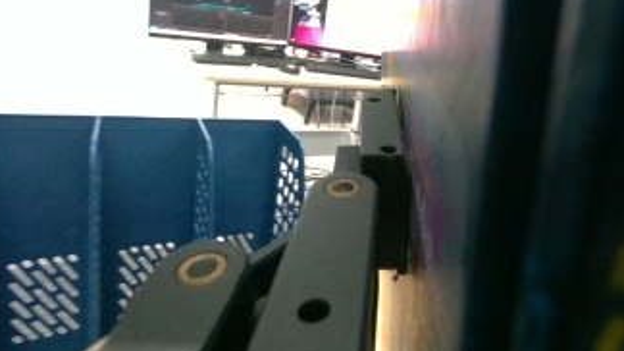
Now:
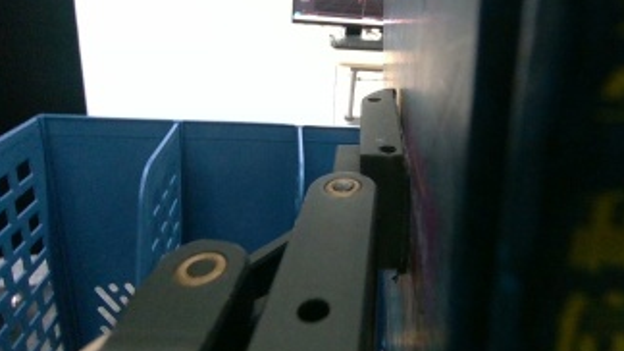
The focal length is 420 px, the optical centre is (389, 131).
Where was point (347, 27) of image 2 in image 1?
[208, 42]
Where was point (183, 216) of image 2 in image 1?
[100, 195]
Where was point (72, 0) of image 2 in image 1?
out of view
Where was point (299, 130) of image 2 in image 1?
[200, 121]
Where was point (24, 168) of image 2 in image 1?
out of view
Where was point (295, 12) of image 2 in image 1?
[151, 25]
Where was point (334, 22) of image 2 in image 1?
[193, 36]
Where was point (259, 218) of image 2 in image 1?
[165, 193]
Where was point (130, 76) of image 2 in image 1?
out of view
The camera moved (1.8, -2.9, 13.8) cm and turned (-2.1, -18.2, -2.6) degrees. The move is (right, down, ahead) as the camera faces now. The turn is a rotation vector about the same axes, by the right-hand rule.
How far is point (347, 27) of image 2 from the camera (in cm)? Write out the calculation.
Same point in image 1: (208, 42)
Lens distortion: small
With the camera's turn undone = (208, 42) rotated by (2.1, 18.2, 2.6) degrees = (355, 29)
Shift in x = 355 - 347 = 8 px, too small to triangulate
Depth by eye ~ 171.4 cm
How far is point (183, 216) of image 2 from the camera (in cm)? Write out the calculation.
Same point in image 1: (100, 195)
Lens distortion: small
With the camera's turn undone = (100, 195) rotated by (2.1, 18.2, 2.6) degrees = (265, 163)
Shift in x = 265 - 183 = 82 px
Pixels from centre = 265 - 389 = -124 px
Depth = (focal length * move right - pixels from centre * move ahead) / shift = (420 * 1.8 - (-124) * 13.8) / 82 = (756 - (-1711.2)) / 82 = 2467.2 / 82 = 30.1 cm
